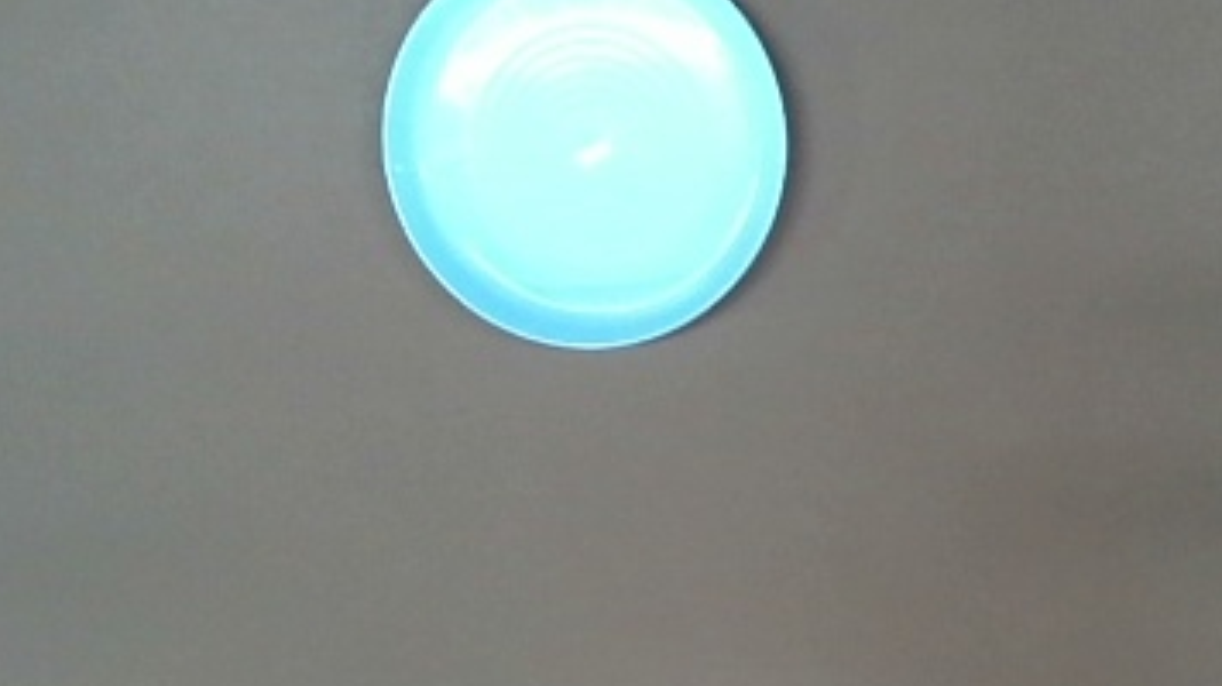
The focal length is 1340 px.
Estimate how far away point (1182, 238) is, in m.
0.608
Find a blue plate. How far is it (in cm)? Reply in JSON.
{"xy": [585, 132], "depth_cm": 60.7}
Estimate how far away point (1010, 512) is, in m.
0.638
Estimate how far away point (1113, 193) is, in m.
0.606
